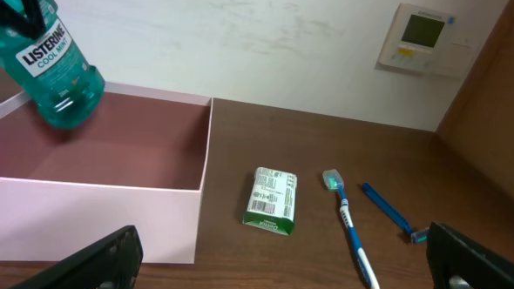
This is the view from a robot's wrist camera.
In this shot, the vertical image direction of the box @ <107, 176> with respect to the teal bottle is down.
Centring the teal bottle horizontally in the photo means moving it to the right.
With respect to the fingertips, the box @ <107, 176> shows up on the left side of the frame.
